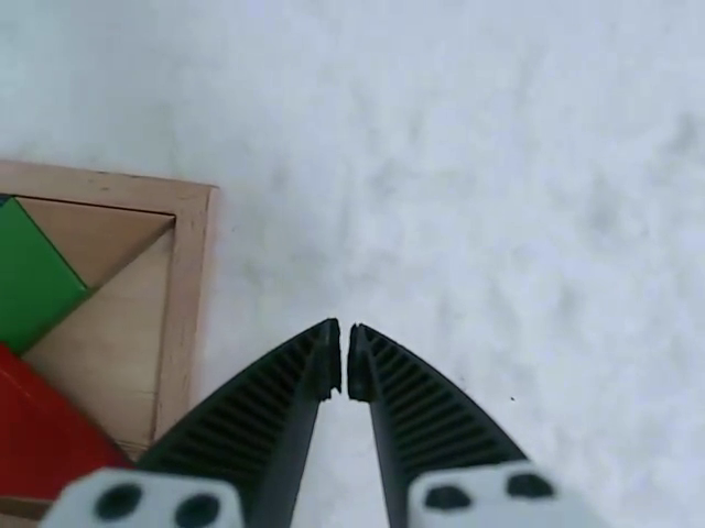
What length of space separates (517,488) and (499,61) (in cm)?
11.6

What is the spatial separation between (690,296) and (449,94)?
9.2cm

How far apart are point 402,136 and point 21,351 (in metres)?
0.136

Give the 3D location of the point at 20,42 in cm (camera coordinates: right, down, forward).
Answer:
(-10.6, -7.0, 16.2)

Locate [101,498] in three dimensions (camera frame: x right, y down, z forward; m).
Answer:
(-0.036, 0.035, 0.073)

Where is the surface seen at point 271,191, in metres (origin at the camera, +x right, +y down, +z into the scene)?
(-0.023, -0.020, 0.156)

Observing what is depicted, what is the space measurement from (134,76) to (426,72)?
0.299 feet

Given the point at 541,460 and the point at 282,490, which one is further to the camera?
the point at 541,460

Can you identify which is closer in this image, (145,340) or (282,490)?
(282,490)

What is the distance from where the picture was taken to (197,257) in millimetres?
152

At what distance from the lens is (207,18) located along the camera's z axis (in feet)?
0.509

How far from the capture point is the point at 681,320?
147 mm

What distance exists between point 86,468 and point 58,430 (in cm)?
1.4

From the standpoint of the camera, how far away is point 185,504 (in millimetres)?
73

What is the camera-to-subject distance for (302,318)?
0.158 meters

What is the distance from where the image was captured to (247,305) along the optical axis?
0.523 feet

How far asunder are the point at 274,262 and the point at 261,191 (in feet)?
0.074

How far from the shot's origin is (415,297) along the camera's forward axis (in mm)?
154

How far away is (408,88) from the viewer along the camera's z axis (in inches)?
5.86

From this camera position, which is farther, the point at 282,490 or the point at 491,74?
the point at 491,74

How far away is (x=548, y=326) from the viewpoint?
15.1 centimetres
